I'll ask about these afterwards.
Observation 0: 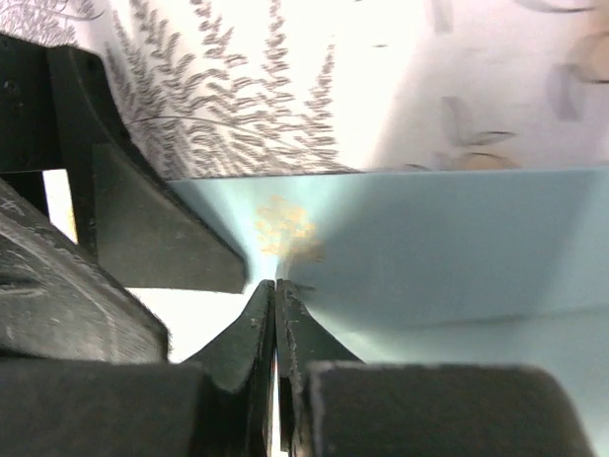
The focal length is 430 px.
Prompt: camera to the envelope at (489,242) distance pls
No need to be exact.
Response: approx. 10 cm

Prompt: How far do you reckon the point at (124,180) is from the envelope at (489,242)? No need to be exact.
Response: approx. 13 cm

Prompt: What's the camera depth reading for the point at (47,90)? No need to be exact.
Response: approx. 17 cm

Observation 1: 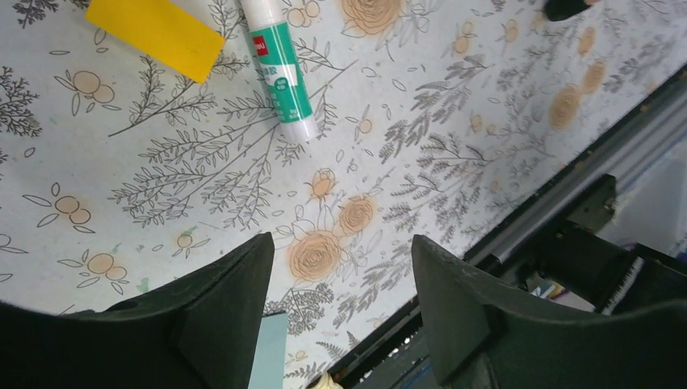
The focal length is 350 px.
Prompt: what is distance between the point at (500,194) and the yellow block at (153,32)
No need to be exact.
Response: approx. 29 cm

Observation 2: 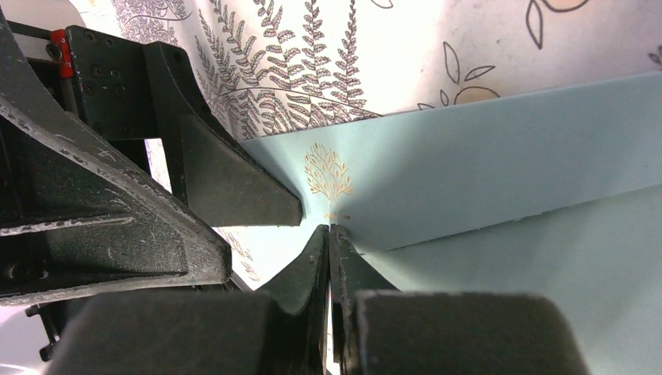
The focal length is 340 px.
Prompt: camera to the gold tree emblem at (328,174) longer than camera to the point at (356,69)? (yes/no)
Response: yes

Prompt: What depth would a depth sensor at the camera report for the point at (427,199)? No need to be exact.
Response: approx. 11 cm

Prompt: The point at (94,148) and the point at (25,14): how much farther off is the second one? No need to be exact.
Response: approx. 3 cm

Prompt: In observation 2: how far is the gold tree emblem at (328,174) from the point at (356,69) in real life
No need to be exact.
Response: approx. 5 cm

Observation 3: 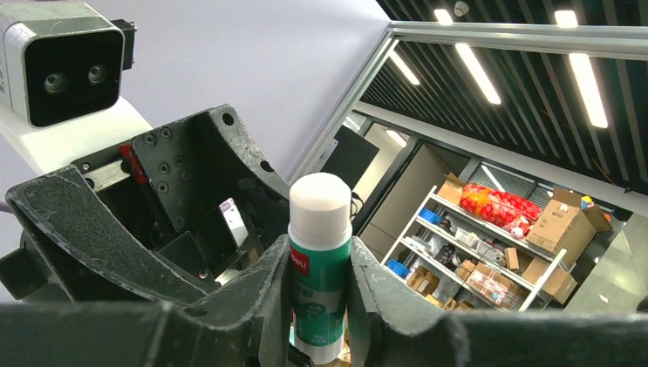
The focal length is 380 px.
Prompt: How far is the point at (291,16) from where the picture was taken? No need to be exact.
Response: approx. 78 cm

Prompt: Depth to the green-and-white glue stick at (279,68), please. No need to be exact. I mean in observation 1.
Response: approx. 17 cm

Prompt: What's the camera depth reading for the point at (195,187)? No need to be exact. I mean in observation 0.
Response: approx. 17 cm

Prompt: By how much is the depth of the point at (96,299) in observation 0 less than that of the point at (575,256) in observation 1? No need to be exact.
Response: 24 cm

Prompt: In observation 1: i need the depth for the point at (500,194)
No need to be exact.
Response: approx. 32 cm

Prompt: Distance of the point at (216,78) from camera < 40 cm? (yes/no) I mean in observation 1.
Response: yes

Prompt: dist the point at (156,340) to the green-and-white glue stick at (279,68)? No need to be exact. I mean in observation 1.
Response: approx. 15 cm

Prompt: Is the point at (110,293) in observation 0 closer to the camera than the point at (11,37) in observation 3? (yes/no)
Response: yes

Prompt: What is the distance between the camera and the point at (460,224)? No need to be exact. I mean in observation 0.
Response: approx. 10 cm

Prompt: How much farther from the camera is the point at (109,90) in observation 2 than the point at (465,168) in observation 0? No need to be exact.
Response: 7 cm

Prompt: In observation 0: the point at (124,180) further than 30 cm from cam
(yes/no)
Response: no

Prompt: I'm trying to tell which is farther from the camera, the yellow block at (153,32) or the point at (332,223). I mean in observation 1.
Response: the point at (332,223)

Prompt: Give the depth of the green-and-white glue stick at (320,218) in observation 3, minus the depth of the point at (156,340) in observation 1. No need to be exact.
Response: 5 cm

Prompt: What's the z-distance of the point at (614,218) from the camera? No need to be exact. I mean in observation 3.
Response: approx. 353 cm

